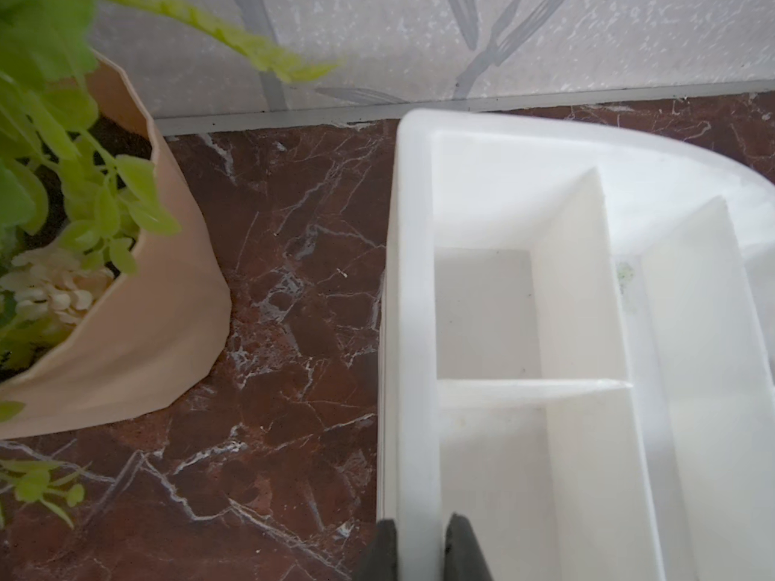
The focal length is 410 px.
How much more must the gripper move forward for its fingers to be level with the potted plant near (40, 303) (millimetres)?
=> 89 millimetres
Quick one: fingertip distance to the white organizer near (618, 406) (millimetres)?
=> 76 millimetres
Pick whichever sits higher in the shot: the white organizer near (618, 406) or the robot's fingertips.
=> the white organizer near (618, 406)
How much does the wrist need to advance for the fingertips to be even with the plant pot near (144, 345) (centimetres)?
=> 11.9 centimetres
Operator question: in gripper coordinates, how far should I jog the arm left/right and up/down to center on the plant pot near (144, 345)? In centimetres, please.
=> left by 14.5 centimetres; down by 2.3 centimetres
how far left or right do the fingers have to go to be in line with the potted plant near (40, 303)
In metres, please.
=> left by 0.159 metres
